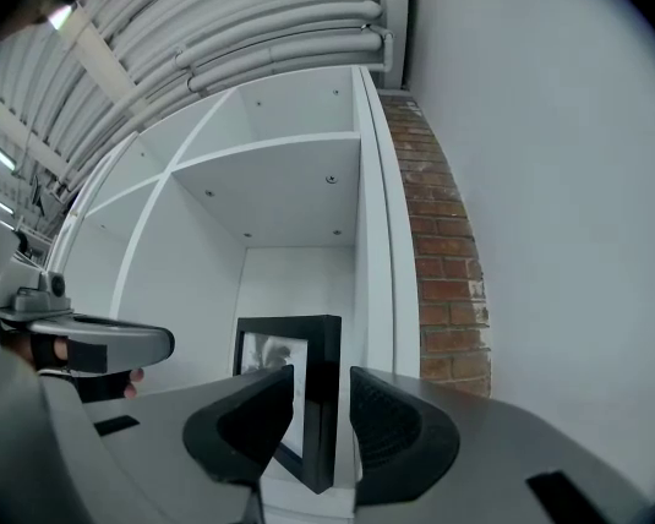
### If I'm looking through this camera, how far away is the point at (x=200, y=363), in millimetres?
247 millimetres

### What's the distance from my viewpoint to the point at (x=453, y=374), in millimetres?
323 millimetres

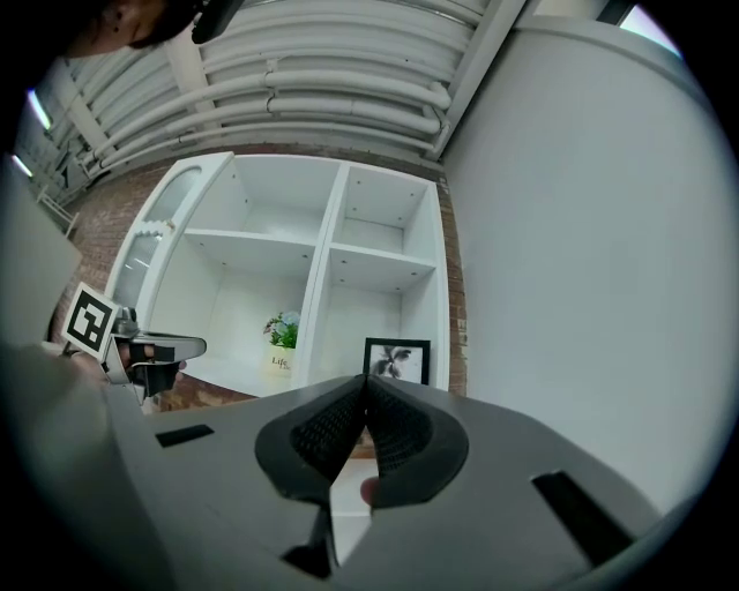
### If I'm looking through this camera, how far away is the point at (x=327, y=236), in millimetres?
376 millimetres

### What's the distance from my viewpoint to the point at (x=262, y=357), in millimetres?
485 millimetres

